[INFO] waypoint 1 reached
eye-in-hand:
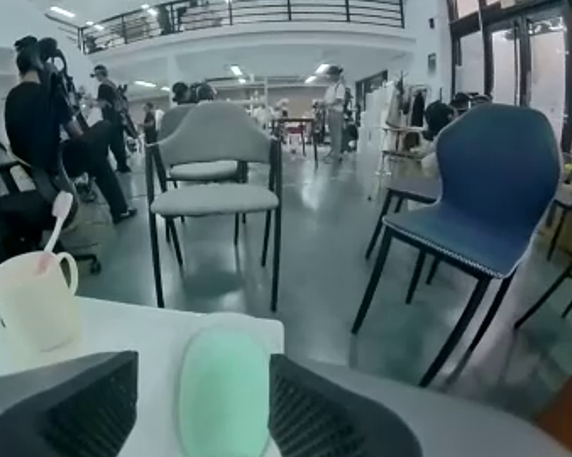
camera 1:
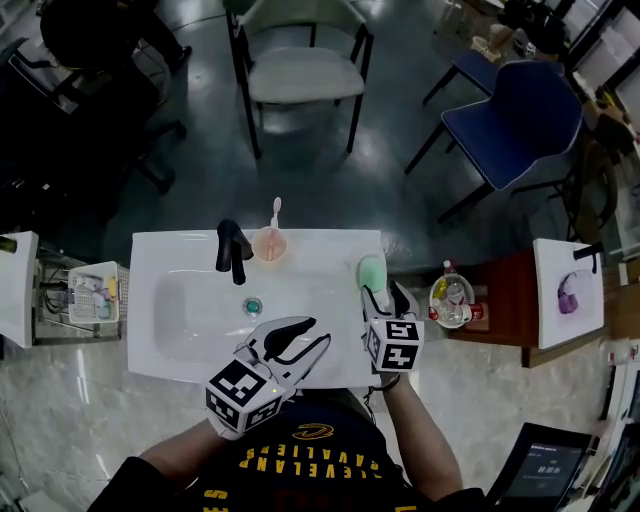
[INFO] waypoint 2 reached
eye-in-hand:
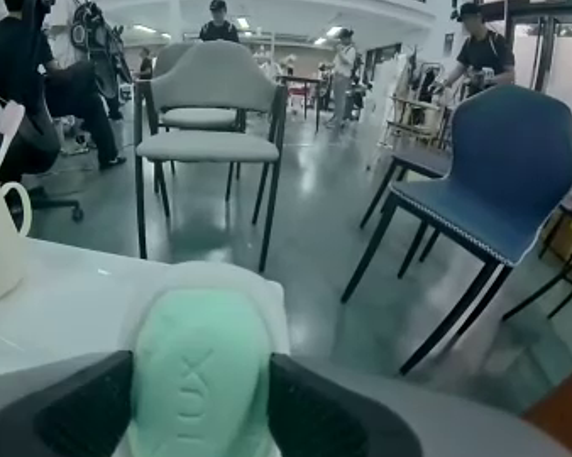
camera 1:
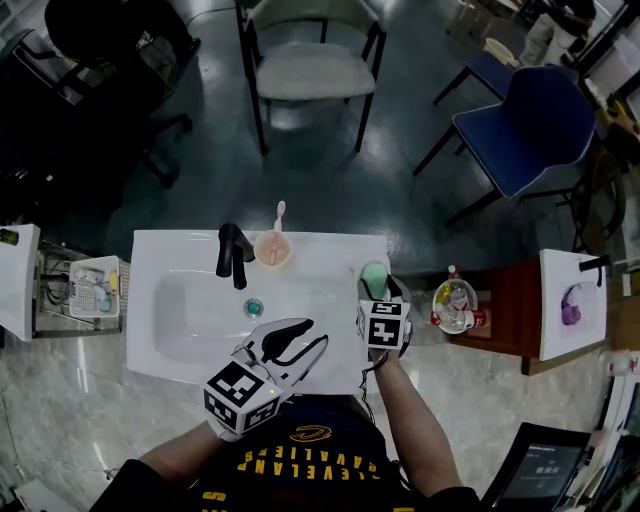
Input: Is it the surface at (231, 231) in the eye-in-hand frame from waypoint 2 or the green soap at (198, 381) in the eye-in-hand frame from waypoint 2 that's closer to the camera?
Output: Closer: the green soap at (198, 381) in the eye-in-hand frame from waypoint 2
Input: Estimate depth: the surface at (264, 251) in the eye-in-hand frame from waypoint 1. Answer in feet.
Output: Depth: 4.1 ft.
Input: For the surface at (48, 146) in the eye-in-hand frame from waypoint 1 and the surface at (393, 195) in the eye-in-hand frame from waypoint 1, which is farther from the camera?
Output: Looks like the surface at (393, 195) in the eye-in-hand frame from waypoint 1.
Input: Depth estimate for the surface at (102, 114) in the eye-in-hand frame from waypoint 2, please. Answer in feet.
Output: It's about 4.5 ft away.
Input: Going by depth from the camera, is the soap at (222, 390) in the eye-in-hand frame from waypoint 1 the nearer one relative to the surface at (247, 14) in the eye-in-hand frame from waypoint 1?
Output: Yep.
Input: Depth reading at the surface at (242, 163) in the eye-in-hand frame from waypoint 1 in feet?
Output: Maybe 4.7 ft.
